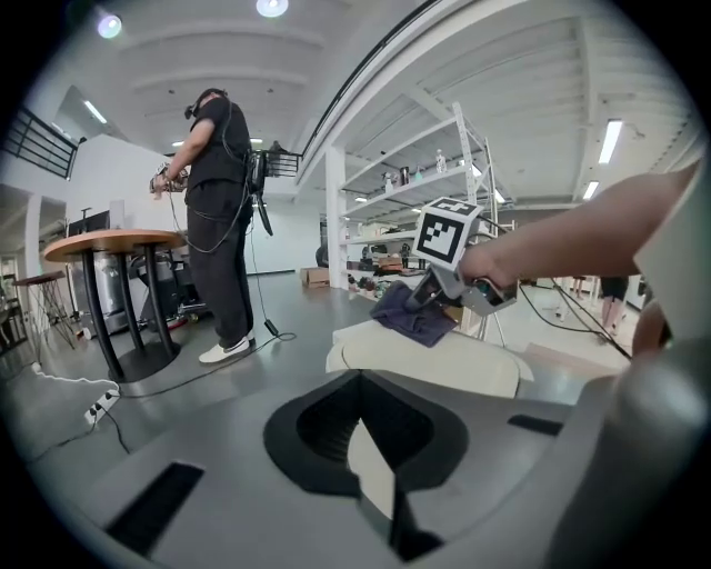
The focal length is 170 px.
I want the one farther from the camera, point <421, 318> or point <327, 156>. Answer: Point <327, 156>
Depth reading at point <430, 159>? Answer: 1.45 m
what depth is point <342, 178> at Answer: 2.43 m
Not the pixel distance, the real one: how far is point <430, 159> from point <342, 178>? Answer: 1.47 m
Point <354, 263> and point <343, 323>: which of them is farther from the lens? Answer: Point <354, 263>
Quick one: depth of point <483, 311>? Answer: 0.21 m
